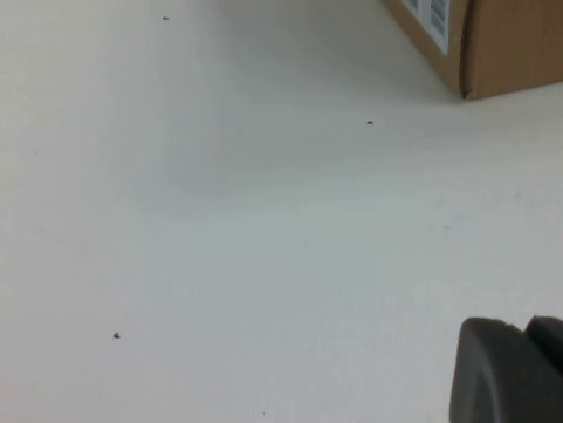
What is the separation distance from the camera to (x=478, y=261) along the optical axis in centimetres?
27.9

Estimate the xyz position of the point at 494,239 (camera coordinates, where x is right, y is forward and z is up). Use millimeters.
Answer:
(84, 286, -11)

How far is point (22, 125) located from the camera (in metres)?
0.397

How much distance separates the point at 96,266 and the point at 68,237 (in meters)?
0.027

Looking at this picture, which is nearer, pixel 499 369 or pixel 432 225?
pixel 499 369

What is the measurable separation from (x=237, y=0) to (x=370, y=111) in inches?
6.44

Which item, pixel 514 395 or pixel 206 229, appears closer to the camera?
pixel 514 395

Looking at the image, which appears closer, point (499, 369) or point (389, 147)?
point (499, 369)

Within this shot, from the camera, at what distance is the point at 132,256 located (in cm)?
30.7

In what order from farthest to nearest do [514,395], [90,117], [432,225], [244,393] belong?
1. [90,117]
2. [432,225]
3. [244,393]
4. [514,395]

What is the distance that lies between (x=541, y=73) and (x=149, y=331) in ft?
0.736

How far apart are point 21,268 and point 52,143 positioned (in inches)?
3.65

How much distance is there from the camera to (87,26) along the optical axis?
1.566 ft

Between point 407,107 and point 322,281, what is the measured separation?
0.123 m

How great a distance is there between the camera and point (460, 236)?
0.290m

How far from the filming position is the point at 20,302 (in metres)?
0.298

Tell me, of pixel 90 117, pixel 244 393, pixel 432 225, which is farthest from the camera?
pixel 90 117

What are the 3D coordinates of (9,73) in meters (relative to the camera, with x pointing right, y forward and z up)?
(-0.172, 0.444, 0.088)

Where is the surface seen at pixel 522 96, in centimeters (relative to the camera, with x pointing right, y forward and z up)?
(11.7, 35.5, 5.6)

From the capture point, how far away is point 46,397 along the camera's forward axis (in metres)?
0.260

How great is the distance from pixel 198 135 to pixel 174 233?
7.3 centimetres

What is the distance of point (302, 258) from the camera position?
0.959 feet

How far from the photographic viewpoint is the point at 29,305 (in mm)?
295
